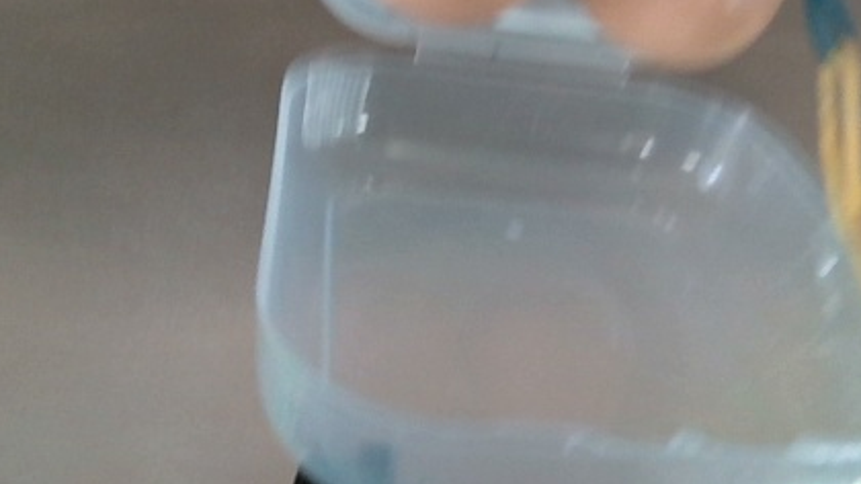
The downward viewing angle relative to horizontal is 45°.
